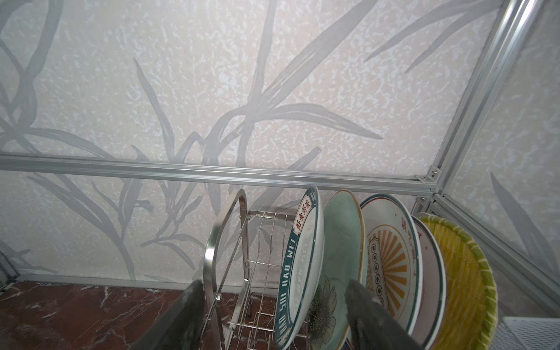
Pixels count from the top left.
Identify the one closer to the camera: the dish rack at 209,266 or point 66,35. dish rack at 209,266
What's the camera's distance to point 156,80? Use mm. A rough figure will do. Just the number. 391
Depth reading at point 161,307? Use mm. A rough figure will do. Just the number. 567
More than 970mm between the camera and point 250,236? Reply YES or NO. NO
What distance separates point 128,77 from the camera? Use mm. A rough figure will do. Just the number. 390
